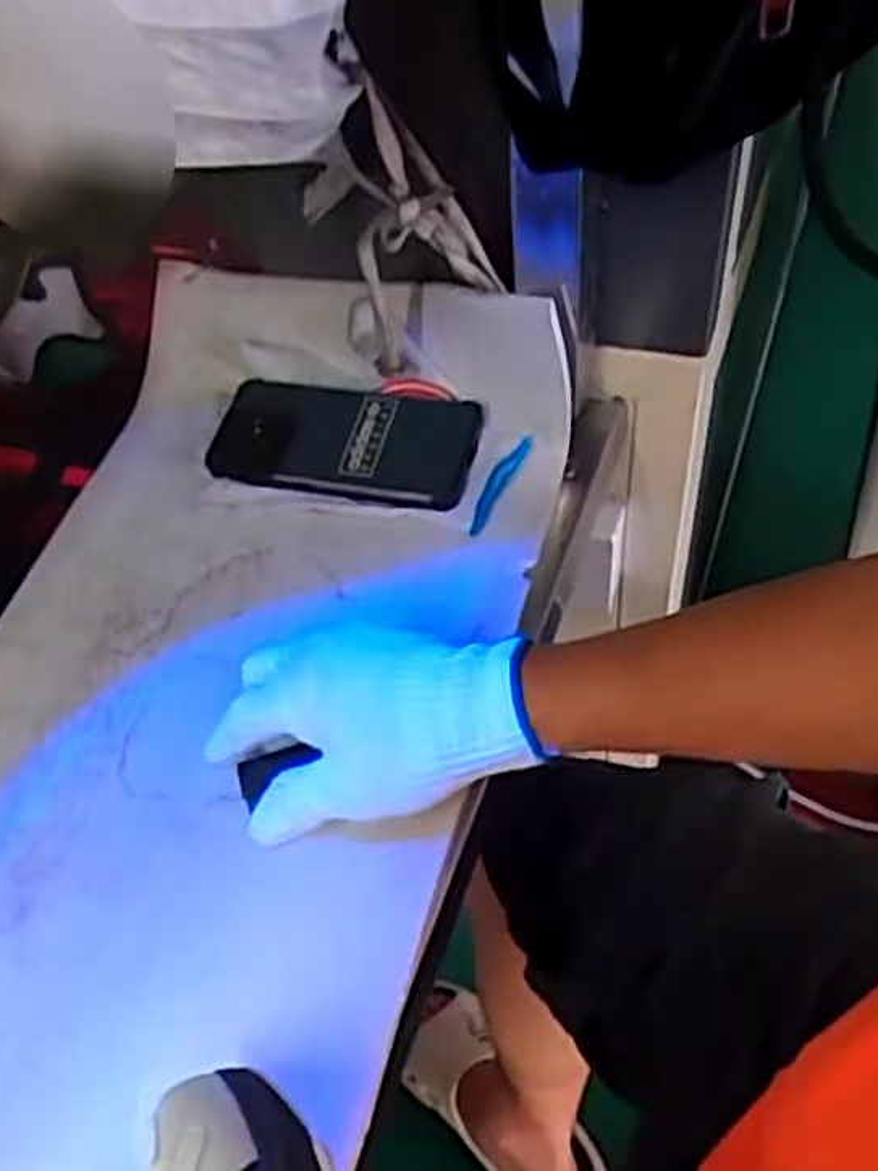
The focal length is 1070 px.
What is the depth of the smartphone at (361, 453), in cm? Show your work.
Opposite edges: (216, 431), (474, 459)
Actual size parallel to the image plane ≈ 16.1 cm
Apparent size = √((474 − 216)² + (459 − 431)²) = 260 px
Depth = focal length × actual size ÷ apparent size = 1070 × 16.1 ÷ 260 = 66.3 cm
